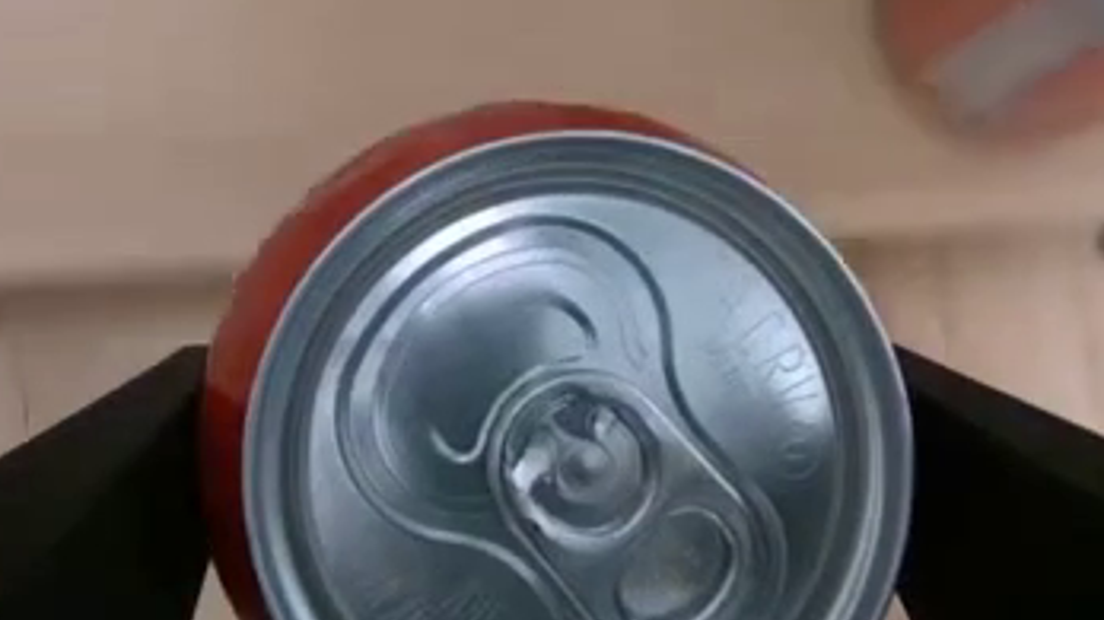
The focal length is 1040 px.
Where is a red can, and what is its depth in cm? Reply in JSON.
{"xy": [558, 456], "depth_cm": 8.9}
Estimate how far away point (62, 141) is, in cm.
23.2
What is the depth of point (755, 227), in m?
0.093
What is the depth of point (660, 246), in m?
0.093
